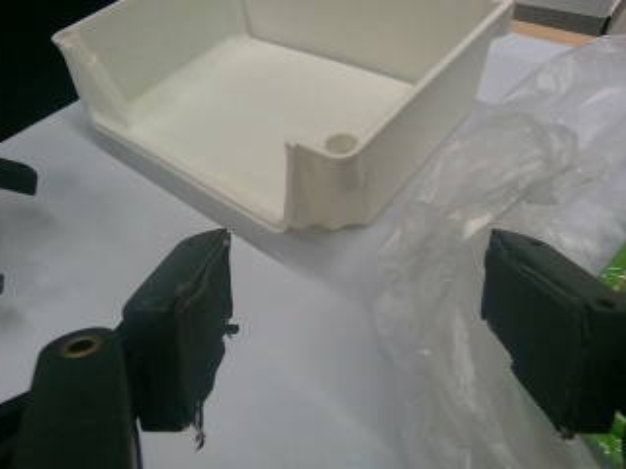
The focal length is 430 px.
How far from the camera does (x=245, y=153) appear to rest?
336mm

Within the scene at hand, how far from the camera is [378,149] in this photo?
21.5 centimetres

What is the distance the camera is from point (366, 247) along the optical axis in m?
0.264

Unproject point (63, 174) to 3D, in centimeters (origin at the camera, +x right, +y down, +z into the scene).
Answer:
(-20.6, -4.9, 35.4)

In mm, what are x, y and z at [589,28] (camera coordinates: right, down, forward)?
(975, -727, 1462)

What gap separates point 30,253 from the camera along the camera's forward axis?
305 mm

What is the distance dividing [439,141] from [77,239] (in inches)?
10.46

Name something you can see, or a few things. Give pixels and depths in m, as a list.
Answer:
- shallow white plastic tray [300, 108]: 0.362 m

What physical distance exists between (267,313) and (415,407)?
0.096m

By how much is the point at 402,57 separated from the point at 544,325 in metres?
0.325

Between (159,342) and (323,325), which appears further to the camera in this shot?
(323,325)

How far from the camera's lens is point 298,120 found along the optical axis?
352 mm

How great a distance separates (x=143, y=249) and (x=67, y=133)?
0.592 ft

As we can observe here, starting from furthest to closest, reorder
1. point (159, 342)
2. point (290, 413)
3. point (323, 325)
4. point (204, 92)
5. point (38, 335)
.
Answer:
point (204, 92) > point (38, 335) > point (323, 325) > point (290, 413) > point (159, 342)

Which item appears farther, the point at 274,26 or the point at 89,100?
the point at 274,26

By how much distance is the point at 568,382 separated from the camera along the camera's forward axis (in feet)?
0.226

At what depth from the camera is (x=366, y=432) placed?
19.9 centimetres

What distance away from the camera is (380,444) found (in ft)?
0.641
